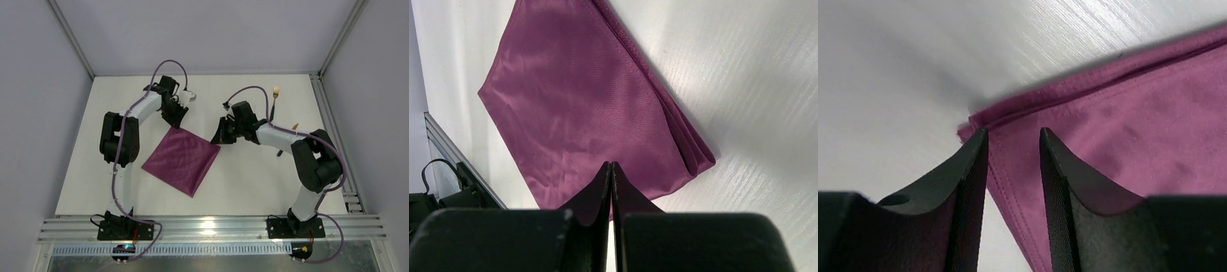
Input: Tell me which way, left or right, the TCP should go for the napkin at (1174,119).
Output: Hmm, right.
Input: Along the gripper's forward direction, how far do the fingertips have left to the napkin at (1174,119) (cm)?
Output: 2.1 cm ahead.
